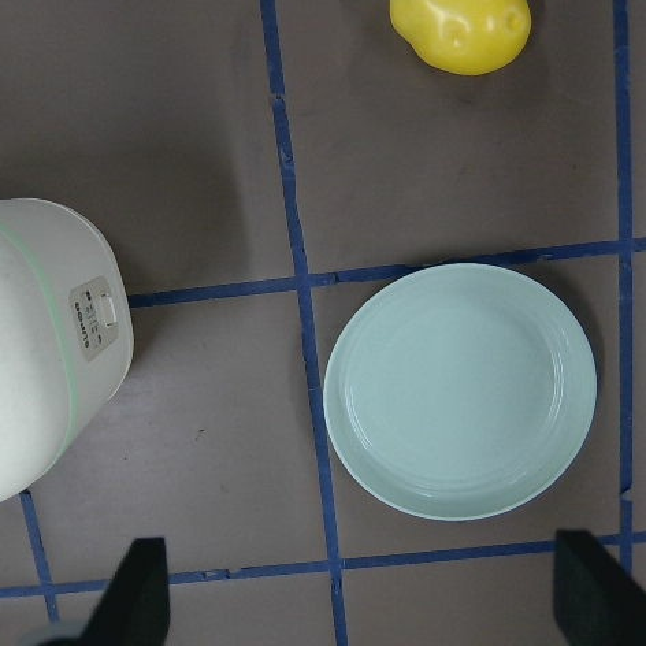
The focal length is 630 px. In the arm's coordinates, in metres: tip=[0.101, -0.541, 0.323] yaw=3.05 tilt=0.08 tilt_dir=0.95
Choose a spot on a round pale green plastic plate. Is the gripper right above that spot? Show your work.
Round pale green plastic plate: pixel (460, 379)
Spot straight below the gripper: (343, 330)
Offset right in the picture ~ 0.089 m
Offset up in the picture ~ -0.043 m
Picture right, in the arm's axes = (cos(yaw), sin(yaw)) = (cos(3.05), sin(3.05)) = (-0.996, 0.091)
Picture up, in the arm's axes = (-sin(yaw), cos(yaw)) = (-0.091, -0.996)
Move = offset right * picture right + offset up * picture up = 0.089 * (-0.996, 0.091) + (-0.043) * (-0.091, -0.996) = (-0.085, 0.051) m
Target = tip + move = (0.101, -0.541) + (-0.085, 0.051) = (0.016, -0.490) m
Distance to move = sqrt((-0.085)**2 + 0.051**2) = 0.099 m
Lined up (within 0.02 m)? 0.099 >= 0.02, so no
